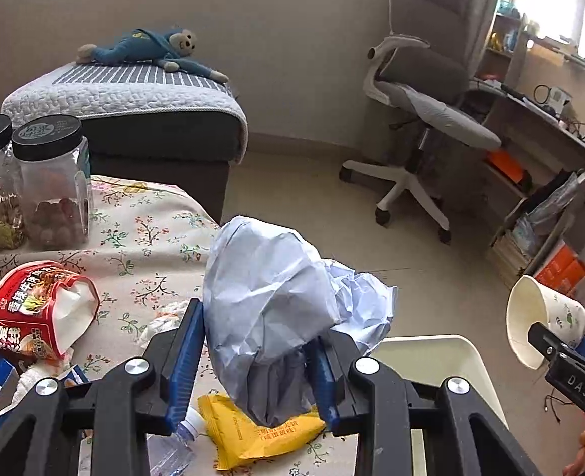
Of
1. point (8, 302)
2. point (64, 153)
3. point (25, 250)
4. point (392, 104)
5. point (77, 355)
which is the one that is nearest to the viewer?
point (8, 302)

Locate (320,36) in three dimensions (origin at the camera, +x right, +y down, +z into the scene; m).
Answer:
(0.141, -0.827, 1.085)

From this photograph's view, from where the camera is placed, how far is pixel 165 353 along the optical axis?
8.2cm

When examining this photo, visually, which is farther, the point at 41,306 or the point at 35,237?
the point at 35,237

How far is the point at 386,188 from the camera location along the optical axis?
142.6cm

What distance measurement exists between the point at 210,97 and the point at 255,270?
1.891 feet

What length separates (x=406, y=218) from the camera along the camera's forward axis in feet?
4.117

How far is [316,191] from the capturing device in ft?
3.935

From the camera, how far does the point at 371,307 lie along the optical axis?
0.122m

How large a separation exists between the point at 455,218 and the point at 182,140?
1.390 metres

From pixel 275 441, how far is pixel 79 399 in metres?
0.219

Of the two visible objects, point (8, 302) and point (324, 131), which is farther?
point (324, 131)

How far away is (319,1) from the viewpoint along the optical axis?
0.980 m

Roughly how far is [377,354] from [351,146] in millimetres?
1300

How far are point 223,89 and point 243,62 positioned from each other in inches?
20.67

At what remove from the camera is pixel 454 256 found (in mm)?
1147

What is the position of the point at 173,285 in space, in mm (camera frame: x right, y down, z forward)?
(-139, 57, 343)

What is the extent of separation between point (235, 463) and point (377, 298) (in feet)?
0.646

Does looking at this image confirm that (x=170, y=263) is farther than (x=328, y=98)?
No

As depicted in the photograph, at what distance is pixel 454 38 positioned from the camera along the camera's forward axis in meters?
1.074

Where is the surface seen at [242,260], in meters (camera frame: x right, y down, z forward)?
(-0.017, 0.008, 0.106)

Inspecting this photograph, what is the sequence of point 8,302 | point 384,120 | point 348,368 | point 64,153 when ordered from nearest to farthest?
point 348,368 < point 8,302 < point 64,153 < point 384,120

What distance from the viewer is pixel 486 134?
3.098 feet
